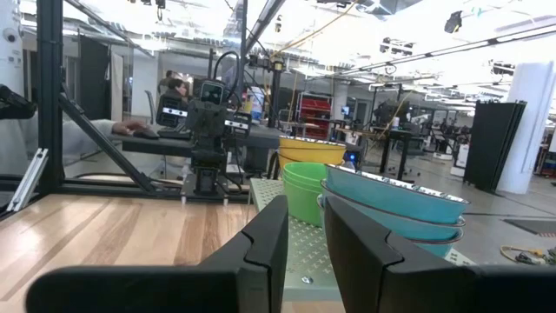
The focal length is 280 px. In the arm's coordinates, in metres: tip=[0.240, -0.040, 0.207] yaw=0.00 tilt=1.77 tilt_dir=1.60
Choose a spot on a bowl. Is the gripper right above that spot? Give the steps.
Bowl: pixel (410, 200)
Going straight down, the gripper lands: below the picture
Gap right in the picture ≈ 0.091 m
Gap up in the picture ≈ 0.096 m
Picture right, in the arm's axes = (cos(yaw), sin(yaw)) = (cos(0.00), sin(0.00)) = (1.000, 0.000)
Picture up, in the arm's axes = (-sin(yaw), cos(yaw)) = (0.000, 1.000)
Move = gap right · picture right + gap up · picture up = 0.091 · (1.000, 0.000) + 0.096 · (0.000, 1.000) = (0.091, 0.096) m
Target = tip + move = (0.240, -0.040) + (0.091, 0.096) = (0.331, 0.056) m
Length of the move = √(0.091² + 0.096²) = 0.132 m
Lined up (within 0.02 m)? 0.132 ≥ 0.02, so no
